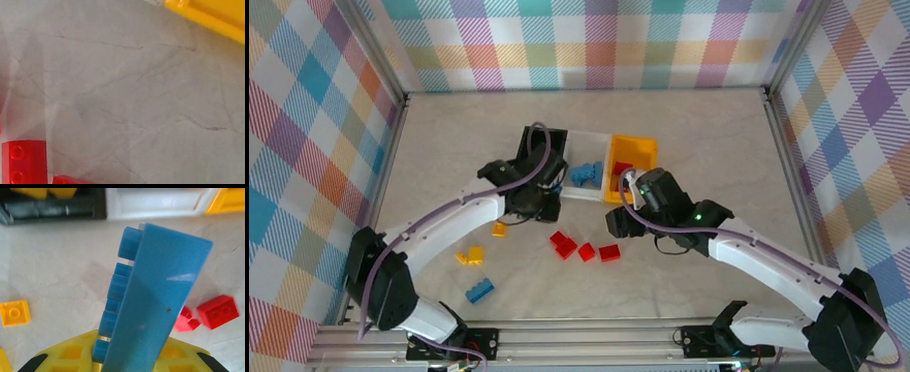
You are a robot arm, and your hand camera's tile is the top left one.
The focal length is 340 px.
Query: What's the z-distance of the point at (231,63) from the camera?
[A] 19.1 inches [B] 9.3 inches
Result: [B] 9.3 inches
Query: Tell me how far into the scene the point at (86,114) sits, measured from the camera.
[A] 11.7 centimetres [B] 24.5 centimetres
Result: [B] 24.5 centimetres
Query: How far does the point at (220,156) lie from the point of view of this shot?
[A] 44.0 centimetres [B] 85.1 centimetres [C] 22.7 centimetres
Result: [C] 22.7 centimetres
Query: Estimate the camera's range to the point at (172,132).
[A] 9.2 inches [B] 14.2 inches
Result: [A] 9.2 inches
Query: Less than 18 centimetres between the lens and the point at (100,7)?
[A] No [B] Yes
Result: [A] No
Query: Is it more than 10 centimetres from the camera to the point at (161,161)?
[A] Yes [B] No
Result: [A] Yes
